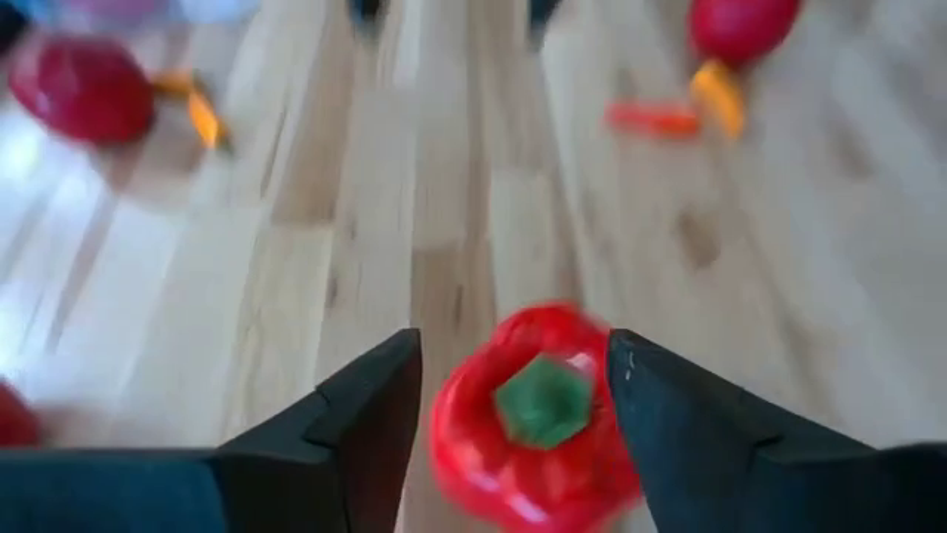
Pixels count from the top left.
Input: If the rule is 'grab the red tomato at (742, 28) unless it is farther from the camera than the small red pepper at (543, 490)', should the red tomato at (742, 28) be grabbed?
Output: no
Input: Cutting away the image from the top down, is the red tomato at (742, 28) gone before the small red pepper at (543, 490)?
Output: yes
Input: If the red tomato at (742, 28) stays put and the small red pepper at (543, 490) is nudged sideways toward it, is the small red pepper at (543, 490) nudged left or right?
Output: right
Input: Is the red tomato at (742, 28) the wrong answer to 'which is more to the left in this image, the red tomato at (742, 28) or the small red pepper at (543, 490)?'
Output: yes
